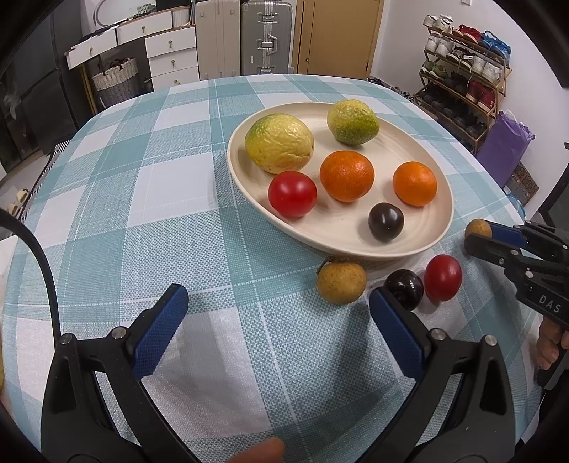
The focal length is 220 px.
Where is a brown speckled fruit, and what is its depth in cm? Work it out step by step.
Location: (341, 283)
Edges: (335, 305), (345, 261)
Size in pixels = sqrt((345 - 335)^2 + (305 - 261)^2) = 45 px
True size ≈ 2.2 cm
Depth = focal length * true size / size in pixels = 220 * 2.2 / 45 = 10.8 cm
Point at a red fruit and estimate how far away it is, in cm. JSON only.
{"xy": [443, 278], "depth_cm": 10.0}
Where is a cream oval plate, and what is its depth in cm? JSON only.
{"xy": [391, 145], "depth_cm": 21.1}
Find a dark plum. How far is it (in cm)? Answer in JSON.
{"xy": [386, 222], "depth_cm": 12.4}
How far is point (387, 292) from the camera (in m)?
0.095
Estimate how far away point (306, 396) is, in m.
0.082
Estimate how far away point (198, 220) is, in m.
0.144
